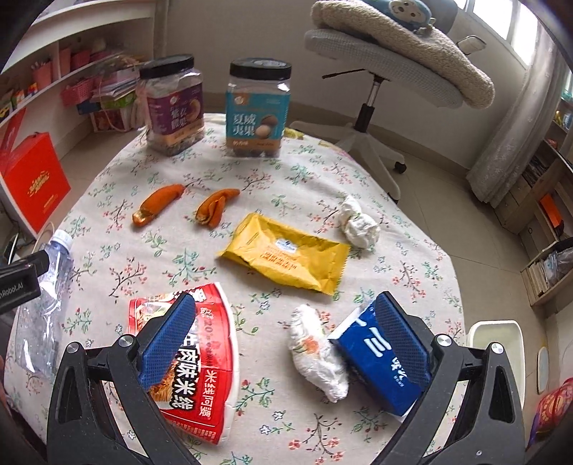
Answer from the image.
Give the 3D distance separating the red noodle wrapper at (195, 361) and the yellow packet at (287, 258). Answer in centimeters. Tell me briefly. Close to 14.3 centimeters.
How far does the camera sit from the yellow packet at (287, 258)? Answer in centimeters. Tell me briefly. About 23.7 centimeters.
Which is further off, the crumpled tissue at (317, 354) or the red noodle wrapper at (195, 361)? Answer in a sentence. The crumpled tissue is further.
How much distance separates the camera from the blue carton at (376, 361)? Answer in centimeters. Tell me briefly. 14.9 centimeters, roughly.
40 centimeters — is the surface at (237, 177) closer than that to the camera? (yes/no) Yes.
